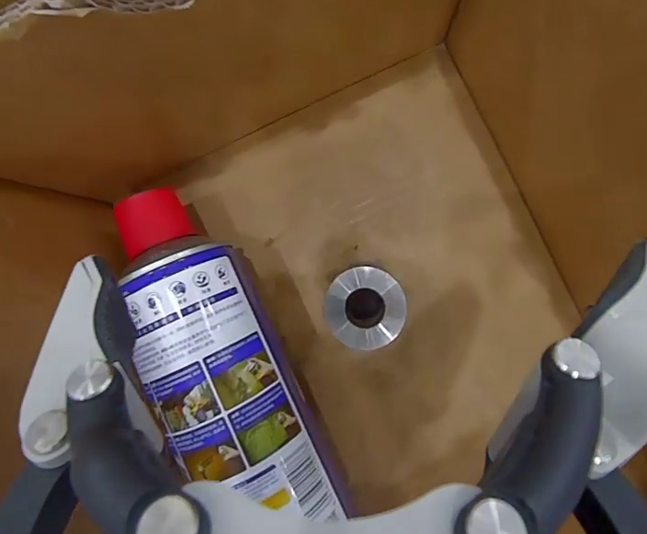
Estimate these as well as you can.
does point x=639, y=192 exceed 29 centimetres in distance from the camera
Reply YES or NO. NO
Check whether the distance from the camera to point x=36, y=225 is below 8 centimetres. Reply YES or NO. NO
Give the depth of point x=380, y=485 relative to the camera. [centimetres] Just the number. 25.1
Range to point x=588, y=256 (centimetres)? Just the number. 19.8
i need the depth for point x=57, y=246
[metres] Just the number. 0.201
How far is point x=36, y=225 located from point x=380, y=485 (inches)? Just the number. 8.5
